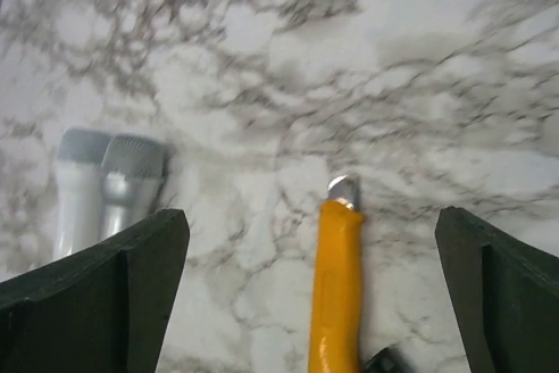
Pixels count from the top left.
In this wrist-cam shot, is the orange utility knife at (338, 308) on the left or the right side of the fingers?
right

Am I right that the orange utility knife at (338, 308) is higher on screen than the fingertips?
no

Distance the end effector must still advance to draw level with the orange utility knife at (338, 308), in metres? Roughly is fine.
approx. 0.02 m

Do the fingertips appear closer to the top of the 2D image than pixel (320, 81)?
no

